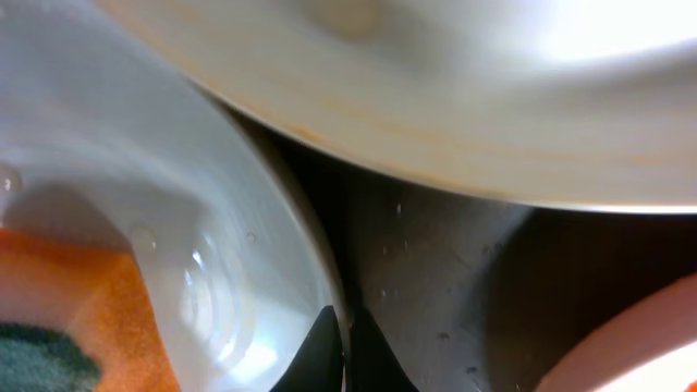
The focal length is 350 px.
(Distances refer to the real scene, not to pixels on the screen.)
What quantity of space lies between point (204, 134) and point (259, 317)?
0.06 m

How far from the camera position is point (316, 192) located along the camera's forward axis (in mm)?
86

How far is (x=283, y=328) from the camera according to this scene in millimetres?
105

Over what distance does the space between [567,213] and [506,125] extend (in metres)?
0.02

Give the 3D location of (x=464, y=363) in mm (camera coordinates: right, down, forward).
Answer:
(33, 46, 96)

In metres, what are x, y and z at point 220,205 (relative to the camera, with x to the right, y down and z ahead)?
(-0.032, 0.003, 0.092)

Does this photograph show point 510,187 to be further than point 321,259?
No

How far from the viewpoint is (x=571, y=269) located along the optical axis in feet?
0.25

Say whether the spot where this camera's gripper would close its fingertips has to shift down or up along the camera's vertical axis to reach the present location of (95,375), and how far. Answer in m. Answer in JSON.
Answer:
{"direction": "down", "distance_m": 0.022}

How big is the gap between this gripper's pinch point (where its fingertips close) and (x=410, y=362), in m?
0.02

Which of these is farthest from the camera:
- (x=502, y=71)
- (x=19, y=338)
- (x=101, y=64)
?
(x=19, y=338)

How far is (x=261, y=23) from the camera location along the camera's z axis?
68mm

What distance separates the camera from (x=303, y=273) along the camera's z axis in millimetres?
95

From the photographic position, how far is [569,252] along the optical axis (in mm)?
74

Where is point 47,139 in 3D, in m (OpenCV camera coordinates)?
(-0.080, -0.015, 0.093)

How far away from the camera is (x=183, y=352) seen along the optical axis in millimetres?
119

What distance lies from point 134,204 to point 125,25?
0.152 ft

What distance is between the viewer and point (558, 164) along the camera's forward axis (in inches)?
2.41

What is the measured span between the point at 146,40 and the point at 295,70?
36mm

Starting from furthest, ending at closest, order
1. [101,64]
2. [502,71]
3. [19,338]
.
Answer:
1. [19,338]
2. [101,64]
3. [502,71]

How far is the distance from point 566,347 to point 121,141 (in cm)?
12.2

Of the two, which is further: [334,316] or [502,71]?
[334,316]

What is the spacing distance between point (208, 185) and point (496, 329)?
0.08m

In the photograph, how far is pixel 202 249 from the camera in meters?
0.10

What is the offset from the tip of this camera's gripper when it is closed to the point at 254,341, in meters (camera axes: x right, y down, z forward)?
(-0.028, 0.011, 0.016)

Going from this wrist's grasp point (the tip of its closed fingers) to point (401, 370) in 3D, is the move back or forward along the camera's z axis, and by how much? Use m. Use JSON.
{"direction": "back", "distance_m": 0.034}

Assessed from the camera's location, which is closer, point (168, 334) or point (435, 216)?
point (435, 216)
